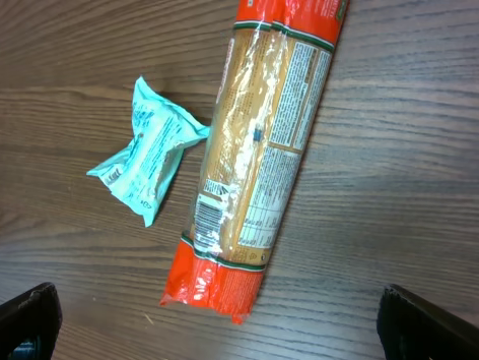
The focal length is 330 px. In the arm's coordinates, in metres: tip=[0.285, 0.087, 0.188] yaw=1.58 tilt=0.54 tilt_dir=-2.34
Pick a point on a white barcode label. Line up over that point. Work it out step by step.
White barcode label: pixel (210, 210)
Spot straight below the gripper: (310, 210)
Error right in the image ≈ -0.071 m
Error up in the image ≈ 0.003 m
Image right, in the arm's axes = (cos(yaw), sin(yaw)) = (cos(1.58), sin(1.58)) = (-0.009, 1.000)
Image up, in the arm's axes = (-sin(yaw), cos(yaw)) = (-1.000, -0.009)
Move = error right * image right + error up * image up = -0.071 * (-0.009, 1.000) + 0.003 * (-1.000, -0.009) = (-0.002, -0.071) m
Goal = tip + move = (0.285, 0.087) + (-0.002, -0.071) = (0.283, 0.016) m
Length of the move = sqrt((-0.002)^2 + (-0.071)^2) = 0.071 m
Lined up before the move (within 0.02 m)? 0.071 >= 0.02, so no
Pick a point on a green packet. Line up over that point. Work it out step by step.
Green packet: pixel (135, 173)
Spot straight below the gripper: (310, 210)
Error right in the image ≈ -0.157 m
Error up in the image ≈ 0.028 m
Image right, in the arm's axes = (cos(yaw), sin(yaw)) = (cos(1.58), sin(1.58)) = (-0.009, 1.000)
Image up, in the arm's axes = (-sin(yaw), cos(yaw)) = (-1.000, -0.009)
Move = error right * image right + error up * image up = -0.157 * (-0.009, 1.000) + 0.028 * (-1.000, -0.009) = (-0.027, -0.157) m
Goal = tip + move = (0.285, 0.087) + (-0.027, -0.157) = (0.258, -0.070) m
Length of the move = sqrt((-0.027)^2 + (-0.157)^2) = 0.159 m
Lined up before the move (within 0.02 m)? 0.159 >= 0.02, so no
